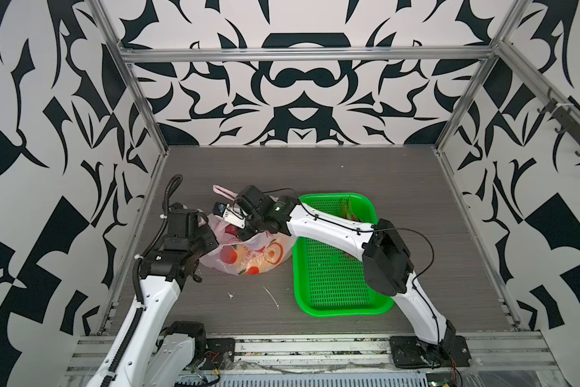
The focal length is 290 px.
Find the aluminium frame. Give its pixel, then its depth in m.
(513, 349), 0.779 m
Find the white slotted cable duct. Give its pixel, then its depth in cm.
(223, 382), 71.7 cm
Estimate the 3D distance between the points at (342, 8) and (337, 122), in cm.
43.8
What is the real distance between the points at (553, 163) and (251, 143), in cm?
99.9
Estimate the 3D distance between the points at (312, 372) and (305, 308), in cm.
15.2
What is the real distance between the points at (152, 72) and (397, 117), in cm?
94.5
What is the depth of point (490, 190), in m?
0.978
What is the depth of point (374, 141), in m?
1.275
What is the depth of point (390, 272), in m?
0.542
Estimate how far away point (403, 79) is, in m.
1.058
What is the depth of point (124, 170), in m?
1.012
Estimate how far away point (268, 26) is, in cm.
90.4
